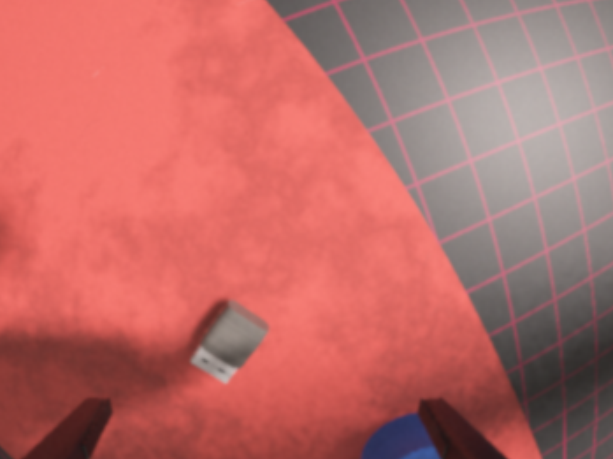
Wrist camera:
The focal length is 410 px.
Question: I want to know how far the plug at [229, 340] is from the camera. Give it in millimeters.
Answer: 148 millimeters

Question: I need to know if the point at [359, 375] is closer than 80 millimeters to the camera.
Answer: no

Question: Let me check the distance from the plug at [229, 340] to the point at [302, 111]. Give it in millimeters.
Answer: 90 millimeters

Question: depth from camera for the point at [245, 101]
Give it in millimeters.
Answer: 144 millimeters

